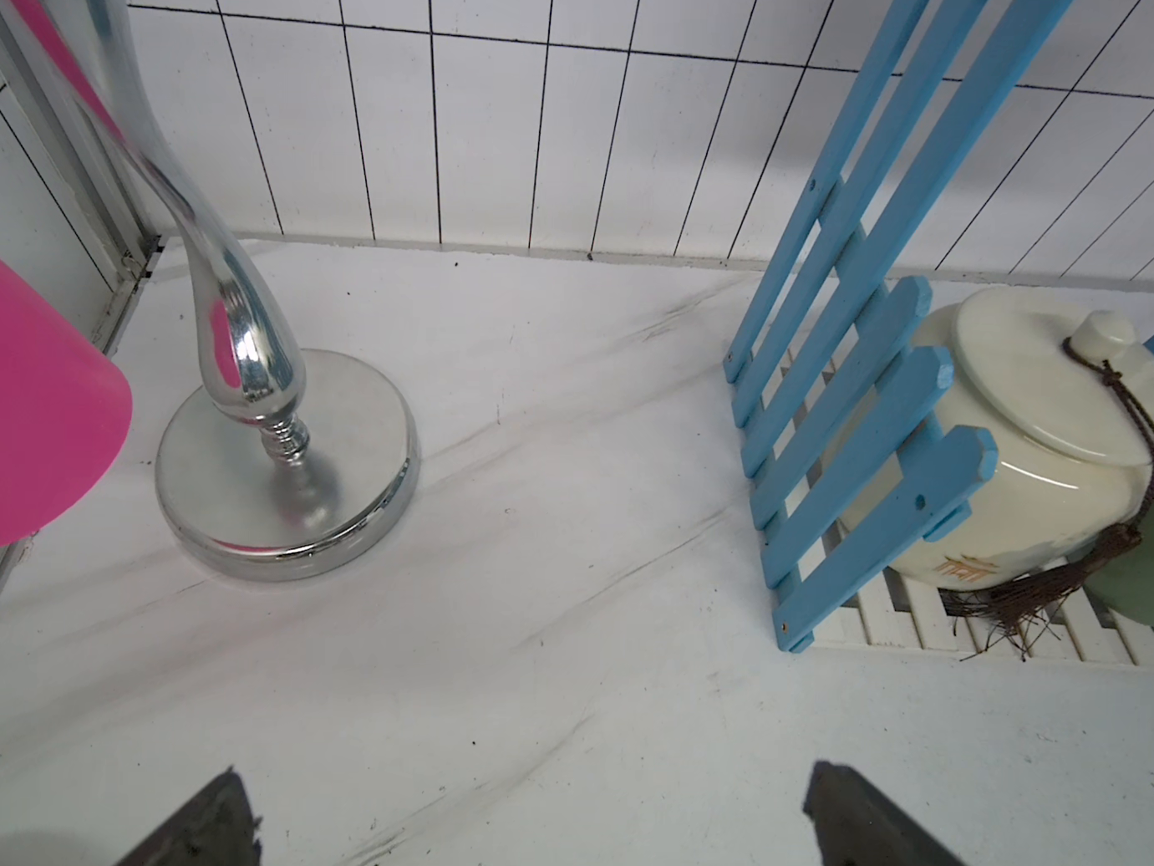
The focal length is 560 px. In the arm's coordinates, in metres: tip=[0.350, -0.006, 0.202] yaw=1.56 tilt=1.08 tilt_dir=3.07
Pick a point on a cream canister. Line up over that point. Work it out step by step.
Cream canister: at (1019, 481)
Spot straight below the gripper: (471, 852)
Gap right in the image ≈ 0.213 m
Gap up in the image ≈ 0.114 m
Image right, in the arm's axes = (cos(yaw), sin(yaw)) = (cos(1.56), sin(1.56)) = (0.011, 1.000)
Image up, in the arm's axes = (-sin(yaw), cos(yaw)) = (-1.000, 0.011)
Move = gap right × image right + gap up × image up = 0.213 × (0.011, 1.000) + 0.114 × (-1.000, 0.011) = (-0.112, 0.214) m
Goal = tip + move = (0.350, -0.006) + (-0.112, 0.214) = (0.238, 0.208) m
Length of the move = √((-0.112)² + 0.214²) = 0.242 m
Lined up already (within 0.02 m)? 0.242 ≥ 0.02, so no
